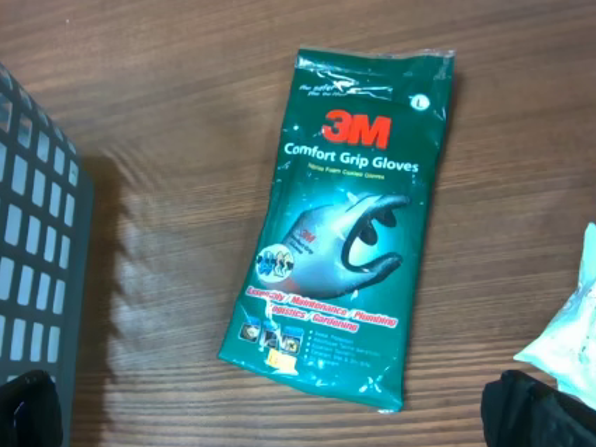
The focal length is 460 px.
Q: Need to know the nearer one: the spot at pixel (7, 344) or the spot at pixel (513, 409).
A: the spot at pixel (513, 409)
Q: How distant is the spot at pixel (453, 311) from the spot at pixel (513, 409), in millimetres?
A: 271 millimetres
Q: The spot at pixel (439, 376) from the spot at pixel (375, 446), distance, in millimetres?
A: 69 millimetres
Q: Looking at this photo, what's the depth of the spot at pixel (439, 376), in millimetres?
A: 336 millimetres
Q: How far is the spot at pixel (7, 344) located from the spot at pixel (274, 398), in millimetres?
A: 189 millimetres
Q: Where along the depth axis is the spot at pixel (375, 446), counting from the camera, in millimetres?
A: 326 millimetres
